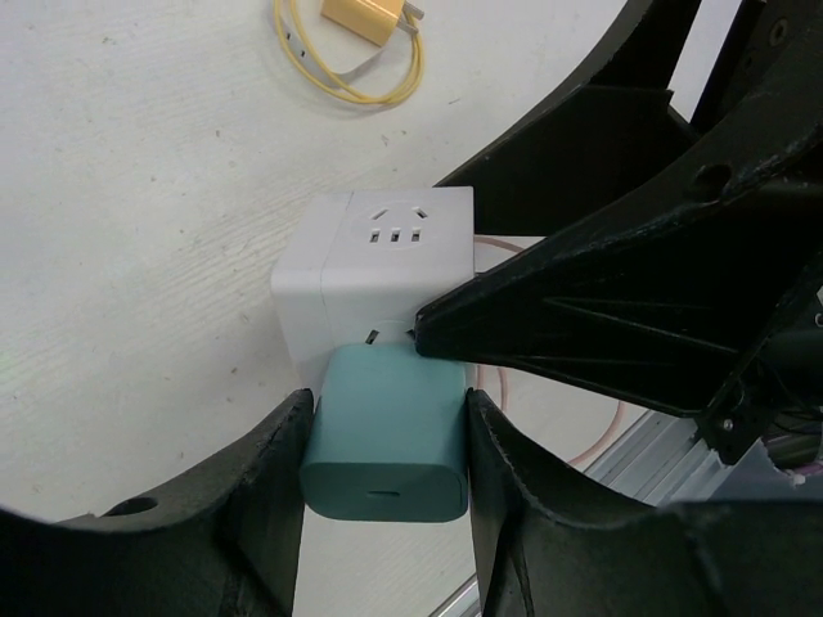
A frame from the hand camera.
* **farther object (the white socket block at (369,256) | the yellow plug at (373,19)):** The yellow plug.
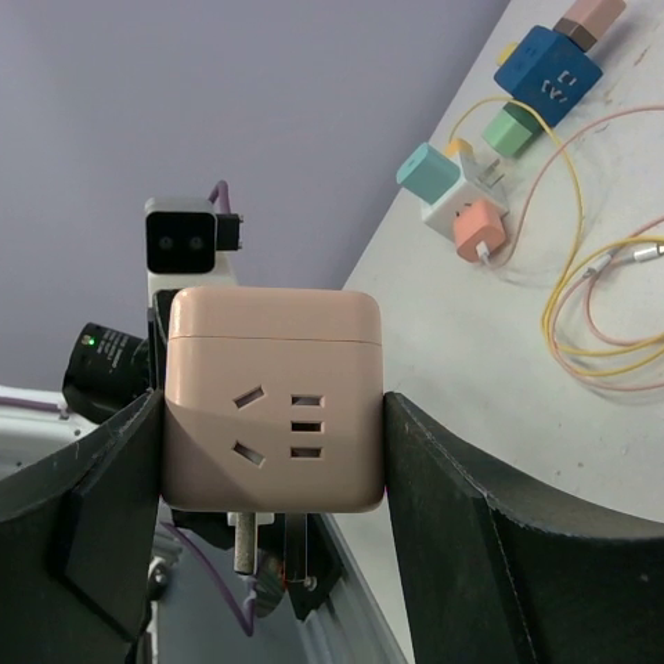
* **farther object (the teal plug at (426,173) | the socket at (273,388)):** The teal plug.
